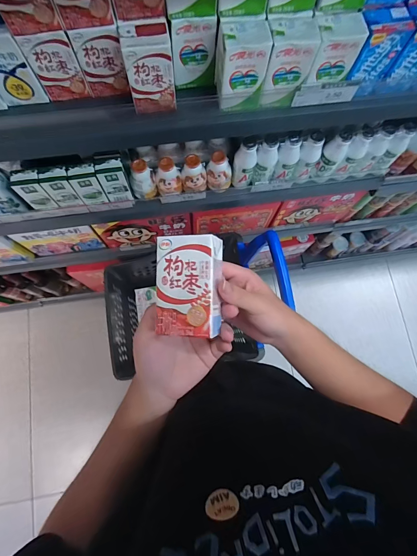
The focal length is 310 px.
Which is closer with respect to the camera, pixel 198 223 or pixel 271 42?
pixel 271 42

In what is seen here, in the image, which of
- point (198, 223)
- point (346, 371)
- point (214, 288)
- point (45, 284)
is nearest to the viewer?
point (214, 288)

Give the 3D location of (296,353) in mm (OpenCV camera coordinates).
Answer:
(108, 92, 376)

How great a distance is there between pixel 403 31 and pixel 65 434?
1.731 m

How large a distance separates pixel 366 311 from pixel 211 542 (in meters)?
1.496

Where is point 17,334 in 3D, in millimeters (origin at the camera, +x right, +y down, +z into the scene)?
(-870, 258, 1400)

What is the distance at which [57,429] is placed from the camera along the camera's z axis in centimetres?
140.8

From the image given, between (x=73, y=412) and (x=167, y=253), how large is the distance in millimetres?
1456

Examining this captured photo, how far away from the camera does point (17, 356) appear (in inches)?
55.00

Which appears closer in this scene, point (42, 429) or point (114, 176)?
point (114, 176)

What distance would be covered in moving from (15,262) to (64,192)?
0.457 m

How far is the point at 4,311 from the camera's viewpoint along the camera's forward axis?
1348mm

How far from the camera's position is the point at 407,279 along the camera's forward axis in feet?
4.862

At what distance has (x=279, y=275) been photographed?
67.5 cm

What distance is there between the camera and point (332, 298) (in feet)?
4.860

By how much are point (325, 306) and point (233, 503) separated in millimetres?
1351

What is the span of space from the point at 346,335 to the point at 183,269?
54.28 inches

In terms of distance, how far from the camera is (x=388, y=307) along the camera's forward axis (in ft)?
4.881

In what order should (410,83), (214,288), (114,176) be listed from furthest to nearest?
(114,176), (410,83), (214,288)

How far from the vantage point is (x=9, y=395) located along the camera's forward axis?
1.386 m

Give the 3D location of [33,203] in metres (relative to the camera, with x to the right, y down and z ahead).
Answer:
(-0.382, -0.161, 0.670)

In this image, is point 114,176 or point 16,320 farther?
point 16,320

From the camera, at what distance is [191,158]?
2.146 feet
